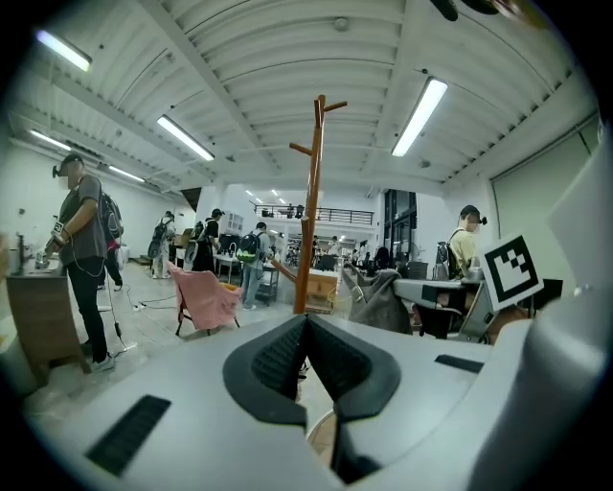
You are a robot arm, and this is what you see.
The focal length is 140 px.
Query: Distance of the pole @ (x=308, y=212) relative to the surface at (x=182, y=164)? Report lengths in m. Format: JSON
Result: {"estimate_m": 4.19}
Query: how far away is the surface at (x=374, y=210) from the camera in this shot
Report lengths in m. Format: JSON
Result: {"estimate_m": 5.43}
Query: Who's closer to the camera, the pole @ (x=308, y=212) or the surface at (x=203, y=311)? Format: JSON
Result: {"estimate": "pole @ (x=308, y=212)"}
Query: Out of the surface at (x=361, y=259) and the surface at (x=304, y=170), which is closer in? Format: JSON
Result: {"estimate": "surface at (x=304, y=170)"}
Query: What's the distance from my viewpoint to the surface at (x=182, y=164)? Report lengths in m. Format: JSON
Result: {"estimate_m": 2.62}
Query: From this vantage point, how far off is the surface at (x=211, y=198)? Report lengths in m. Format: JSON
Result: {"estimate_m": 3.79}
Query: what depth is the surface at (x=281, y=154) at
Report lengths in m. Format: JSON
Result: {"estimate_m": 2.71}
